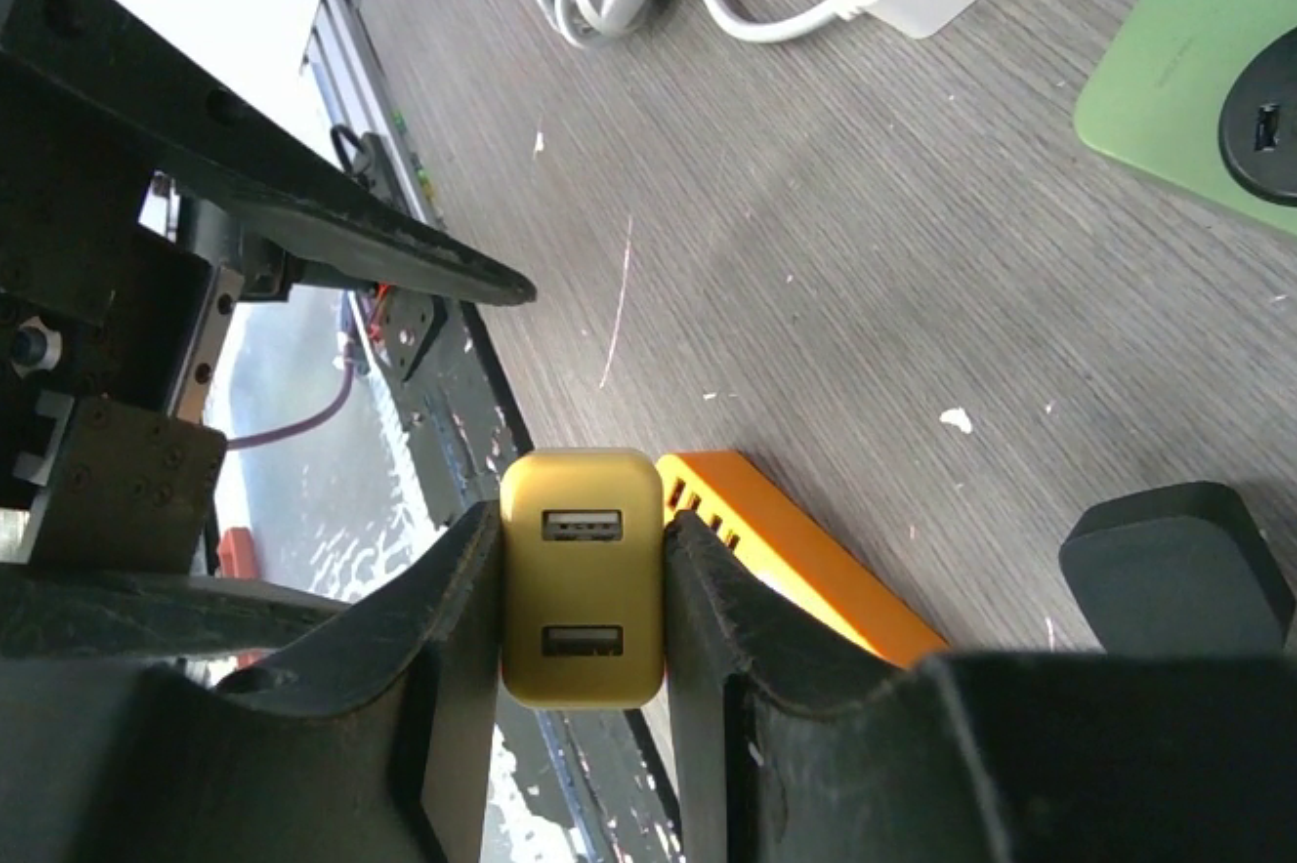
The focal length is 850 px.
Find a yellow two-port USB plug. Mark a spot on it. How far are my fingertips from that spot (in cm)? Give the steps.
Where the fingertips would meet: at (582, 523), depth ≈ 14.9 cm
Yellow two-port USB plug: at (581, 606), depth ≈ 12.8 cm
Ahead = object depth - fingertip depth = 12.8 - 14.9 = -2.1 cm
Right of the fingertips ≈ 0.0 cm
Down from the fingertips ≈ 1.0 cm
Distance = sqrt(ahead^2 + right^2 + down^2) = sqrt((-2.1)^2 + 0.0^2 + 1.0^2) = 2.3 cm
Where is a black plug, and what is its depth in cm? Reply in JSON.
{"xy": [1174, 569], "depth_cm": 16.9}
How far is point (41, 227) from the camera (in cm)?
16.9
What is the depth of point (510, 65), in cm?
47.2
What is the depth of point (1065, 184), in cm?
22.5
